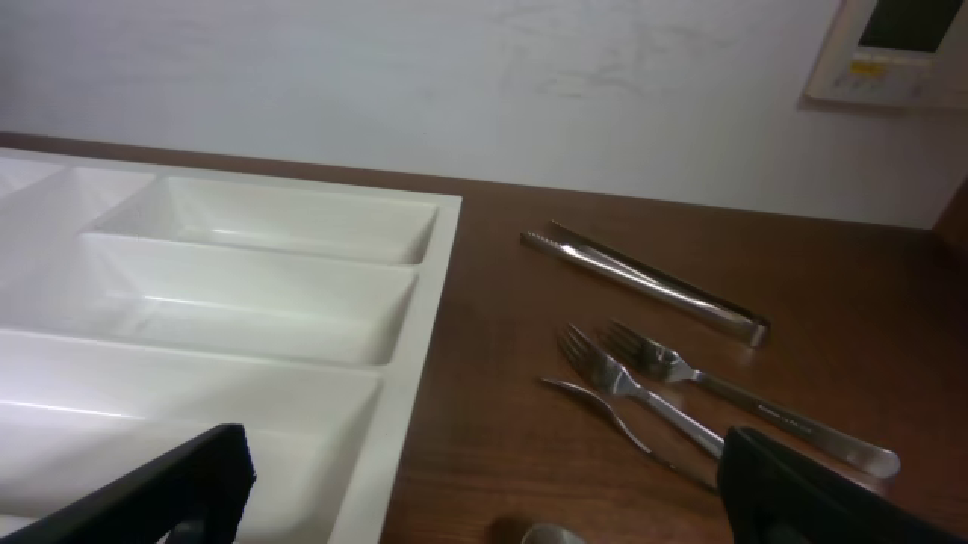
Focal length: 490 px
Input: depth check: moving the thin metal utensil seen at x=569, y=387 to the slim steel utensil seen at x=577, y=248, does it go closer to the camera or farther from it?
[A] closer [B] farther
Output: [B]
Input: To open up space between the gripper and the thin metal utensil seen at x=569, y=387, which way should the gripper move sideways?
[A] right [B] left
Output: [B]
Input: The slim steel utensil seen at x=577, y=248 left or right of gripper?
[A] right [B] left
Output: [A]
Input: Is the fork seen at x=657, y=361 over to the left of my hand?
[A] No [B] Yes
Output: [A]
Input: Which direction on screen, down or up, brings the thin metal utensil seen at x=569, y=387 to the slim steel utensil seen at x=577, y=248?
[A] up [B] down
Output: [A]
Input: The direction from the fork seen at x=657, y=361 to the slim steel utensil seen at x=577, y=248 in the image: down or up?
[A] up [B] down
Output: [A]
